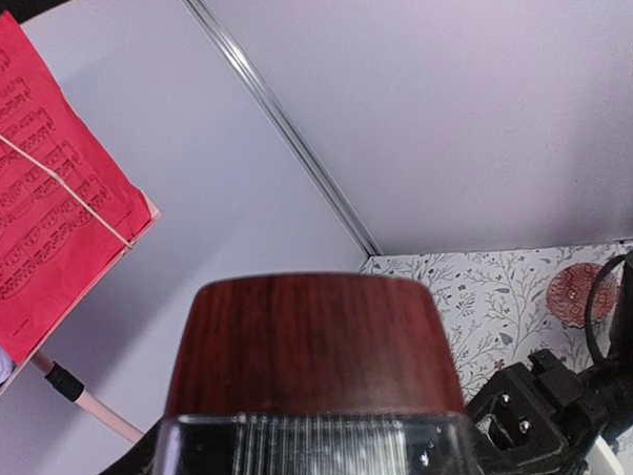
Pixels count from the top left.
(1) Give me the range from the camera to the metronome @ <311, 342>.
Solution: About 63 millimeters
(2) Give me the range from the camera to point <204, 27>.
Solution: About 714 millimeters
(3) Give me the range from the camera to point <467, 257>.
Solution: About 733 millimeters
